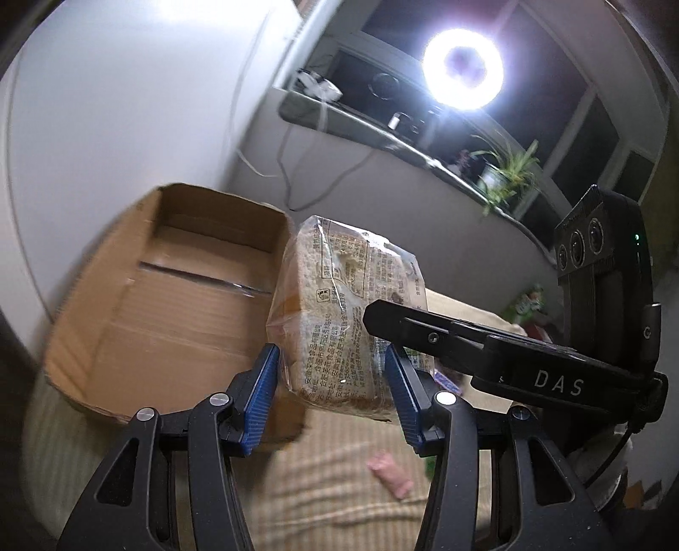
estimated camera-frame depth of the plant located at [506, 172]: 0.641 metres
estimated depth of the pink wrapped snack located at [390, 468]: 0.183 metres
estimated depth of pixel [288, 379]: 0.100 metres
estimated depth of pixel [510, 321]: 0.951 metres
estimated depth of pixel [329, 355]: 0.108 metres
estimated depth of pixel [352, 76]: 1.073 metres
